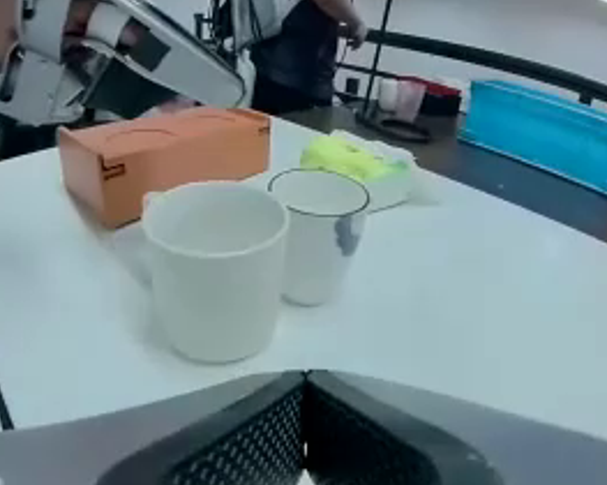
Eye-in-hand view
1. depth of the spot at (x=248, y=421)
7.9 centimeters
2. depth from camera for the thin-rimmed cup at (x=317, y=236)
24.5 centimeters
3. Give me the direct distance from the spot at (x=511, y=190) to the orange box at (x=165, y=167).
55.6 centimeters
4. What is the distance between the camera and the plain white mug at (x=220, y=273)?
18.6 centimeters
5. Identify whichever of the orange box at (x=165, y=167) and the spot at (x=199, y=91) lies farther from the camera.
the orange box at (x=165, y=167)
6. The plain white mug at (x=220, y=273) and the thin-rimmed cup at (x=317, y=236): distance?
8.3 centimeters
